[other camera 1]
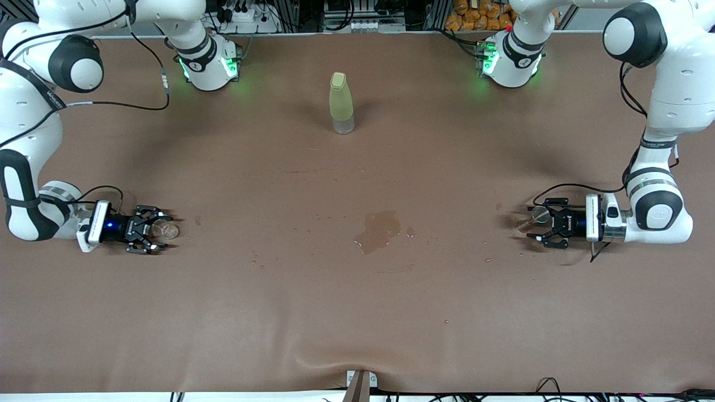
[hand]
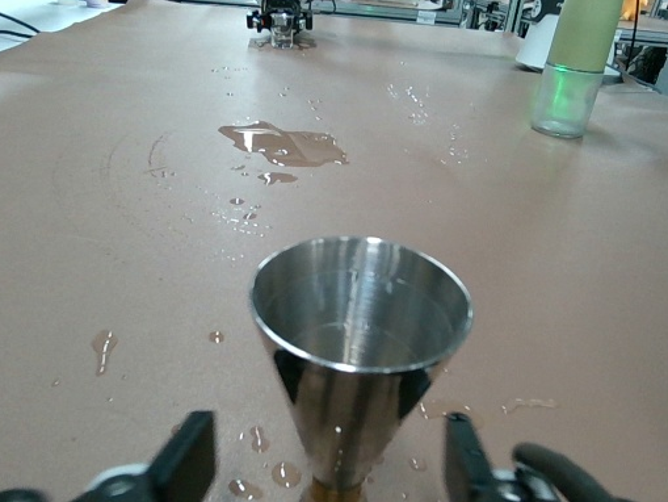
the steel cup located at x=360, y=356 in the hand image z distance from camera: 13.0 centimeters
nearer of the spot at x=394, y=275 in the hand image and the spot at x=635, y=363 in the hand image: the spot at x=394, y=275 in the hand image
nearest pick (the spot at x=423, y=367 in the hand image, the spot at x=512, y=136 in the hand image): the spot at x=423, y=367 in the hand image
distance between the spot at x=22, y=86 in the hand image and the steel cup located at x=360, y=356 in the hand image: 69.3 centimeters
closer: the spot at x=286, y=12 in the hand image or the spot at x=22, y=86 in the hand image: the spot at x=22, y=86 in the hand image
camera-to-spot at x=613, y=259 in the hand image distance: 37.2 centimeters
